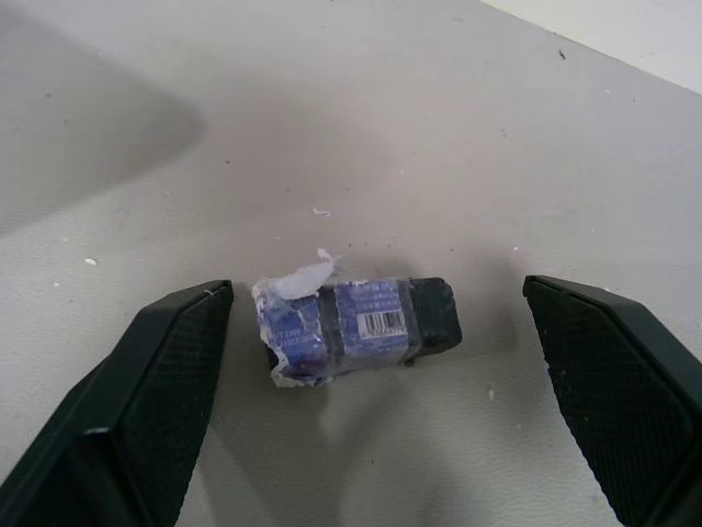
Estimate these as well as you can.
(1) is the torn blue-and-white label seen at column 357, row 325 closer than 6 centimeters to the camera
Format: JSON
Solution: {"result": false}
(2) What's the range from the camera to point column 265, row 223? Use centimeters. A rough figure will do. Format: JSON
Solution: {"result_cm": 11}
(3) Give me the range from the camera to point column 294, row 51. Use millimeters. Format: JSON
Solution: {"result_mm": 138}
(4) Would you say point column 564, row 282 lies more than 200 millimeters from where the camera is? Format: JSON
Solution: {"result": false}
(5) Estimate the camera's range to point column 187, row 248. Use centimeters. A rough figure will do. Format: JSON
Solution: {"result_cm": 10}
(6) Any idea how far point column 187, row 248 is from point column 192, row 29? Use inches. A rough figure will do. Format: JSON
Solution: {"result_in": 3}
